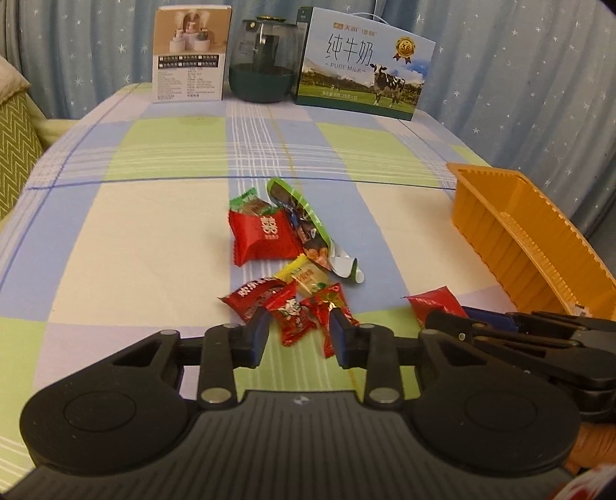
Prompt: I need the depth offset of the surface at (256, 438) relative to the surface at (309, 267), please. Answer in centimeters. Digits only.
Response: -17.1

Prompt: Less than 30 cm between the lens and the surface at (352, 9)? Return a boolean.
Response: false

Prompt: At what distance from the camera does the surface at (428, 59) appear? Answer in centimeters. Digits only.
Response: 47.8

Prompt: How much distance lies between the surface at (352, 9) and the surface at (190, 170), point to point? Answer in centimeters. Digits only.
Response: 57.7

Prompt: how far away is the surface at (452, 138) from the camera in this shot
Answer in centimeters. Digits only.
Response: 57.1

